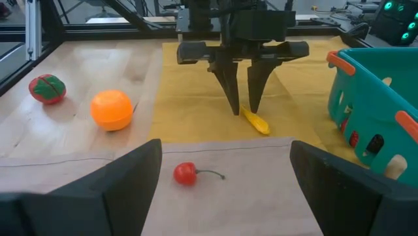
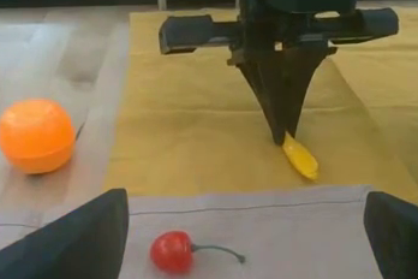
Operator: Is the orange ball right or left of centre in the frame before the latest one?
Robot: left
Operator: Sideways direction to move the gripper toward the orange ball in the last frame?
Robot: left
